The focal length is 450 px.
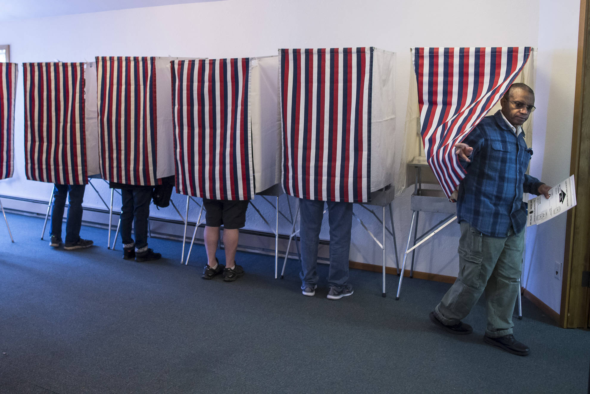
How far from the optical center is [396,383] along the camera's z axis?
2.02 m

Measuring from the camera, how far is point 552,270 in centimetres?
273

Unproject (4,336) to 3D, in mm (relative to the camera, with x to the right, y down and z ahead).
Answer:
(-1538, 737, 2398)

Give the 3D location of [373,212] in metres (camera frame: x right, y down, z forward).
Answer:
(0.57, 0.11, 3.30)

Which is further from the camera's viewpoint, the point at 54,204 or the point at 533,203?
the point at 54,204

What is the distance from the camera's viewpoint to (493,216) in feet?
7.27

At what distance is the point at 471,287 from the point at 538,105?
4.42 ft

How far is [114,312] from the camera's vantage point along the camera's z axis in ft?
8.95

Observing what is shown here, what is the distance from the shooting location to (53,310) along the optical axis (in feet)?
9.02

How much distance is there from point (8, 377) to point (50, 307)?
818 mm

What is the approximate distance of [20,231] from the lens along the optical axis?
4586 mm

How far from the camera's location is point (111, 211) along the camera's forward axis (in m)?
4.09

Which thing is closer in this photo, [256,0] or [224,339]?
[224,339]

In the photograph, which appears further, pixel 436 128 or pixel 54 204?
pixel 54 204

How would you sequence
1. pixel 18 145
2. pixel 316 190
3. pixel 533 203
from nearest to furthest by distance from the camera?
pixel 533 203 < pixel 316 190 < pixel 18 145

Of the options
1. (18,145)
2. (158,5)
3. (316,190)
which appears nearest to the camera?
(316,190)

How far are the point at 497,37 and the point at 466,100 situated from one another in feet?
2.51

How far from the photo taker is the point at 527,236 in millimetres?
3080

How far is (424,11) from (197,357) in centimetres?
271

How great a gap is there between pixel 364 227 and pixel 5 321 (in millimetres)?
2290

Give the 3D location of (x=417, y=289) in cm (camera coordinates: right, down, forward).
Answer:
(87, 65, 321)

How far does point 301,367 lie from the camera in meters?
2.15

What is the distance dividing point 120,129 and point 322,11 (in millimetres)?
1824
